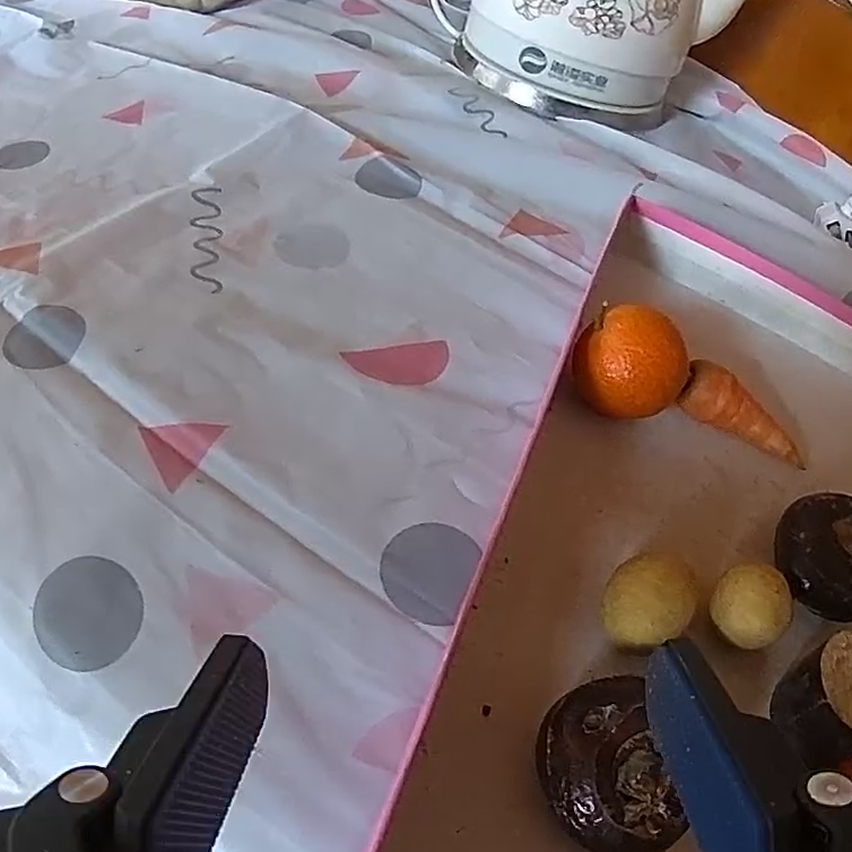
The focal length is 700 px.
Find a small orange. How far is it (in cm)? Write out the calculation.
Pixel: (632, 365)
Endpoints: (631, 304), (631, 417)
Size in the image = 417 - 304 = 113 px
True size ~ 3.7 cm
Distance = focal length * true size / size in the image = 700 * 3.7 / 113 = 22.9 cm
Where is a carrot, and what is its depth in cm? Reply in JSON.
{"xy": [714, 396], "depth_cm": 23.6}
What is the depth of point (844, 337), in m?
0.293
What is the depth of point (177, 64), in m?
0.346
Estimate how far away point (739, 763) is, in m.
0.078
